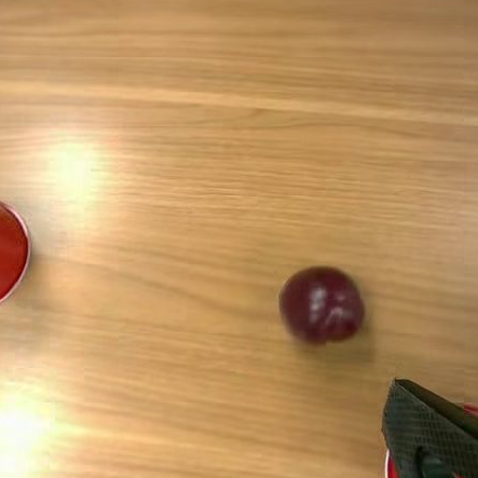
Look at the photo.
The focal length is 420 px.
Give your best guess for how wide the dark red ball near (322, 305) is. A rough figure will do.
Somewhere near 5cm.

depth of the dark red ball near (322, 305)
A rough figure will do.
Roughly 26cm.

